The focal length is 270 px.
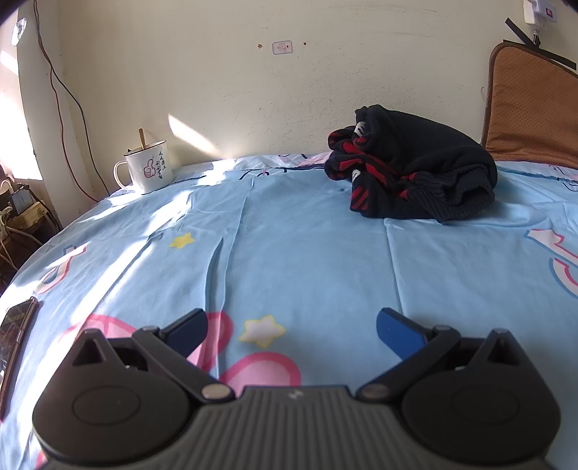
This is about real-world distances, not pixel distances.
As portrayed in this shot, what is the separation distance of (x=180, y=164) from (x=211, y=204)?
264 mm

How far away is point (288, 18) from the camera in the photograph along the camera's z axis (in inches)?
12.85

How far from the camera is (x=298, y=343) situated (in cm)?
15.1

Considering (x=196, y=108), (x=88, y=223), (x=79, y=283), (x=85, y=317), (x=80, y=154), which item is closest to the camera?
(x=85, y=317)

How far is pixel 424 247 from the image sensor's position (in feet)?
0.675

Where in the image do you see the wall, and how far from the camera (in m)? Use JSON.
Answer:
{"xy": [253, 90], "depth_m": 0.414}

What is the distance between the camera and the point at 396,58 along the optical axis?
1.118ft

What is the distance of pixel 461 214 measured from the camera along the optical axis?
0.215 m

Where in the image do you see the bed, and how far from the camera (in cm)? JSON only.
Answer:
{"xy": [289, 224], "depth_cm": 26.2}

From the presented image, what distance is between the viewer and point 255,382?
0.132 meters

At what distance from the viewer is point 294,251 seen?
226mm

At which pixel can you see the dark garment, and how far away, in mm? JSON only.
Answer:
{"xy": [415, 174], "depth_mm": 255}

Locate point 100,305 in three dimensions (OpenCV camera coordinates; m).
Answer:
(-0.176, 0.052, 0.194)

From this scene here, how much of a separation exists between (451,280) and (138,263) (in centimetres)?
28.3

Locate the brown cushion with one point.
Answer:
[535,109]

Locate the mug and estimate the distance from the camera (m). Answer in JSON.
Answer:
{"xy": [146, 170], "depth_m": 0.425}

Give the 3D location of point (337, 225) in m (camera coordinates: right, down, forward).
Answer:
(0.039, -0.022, 0.251)

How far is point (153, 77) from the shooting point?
404 mm

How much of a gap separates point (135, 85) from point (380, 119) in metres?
0.495

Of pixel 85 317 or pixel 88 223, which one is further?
pixel 88 223

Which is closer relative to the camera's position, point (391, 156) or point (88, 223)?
point (391, 156)

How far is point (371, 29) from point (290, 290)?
42.8 cm
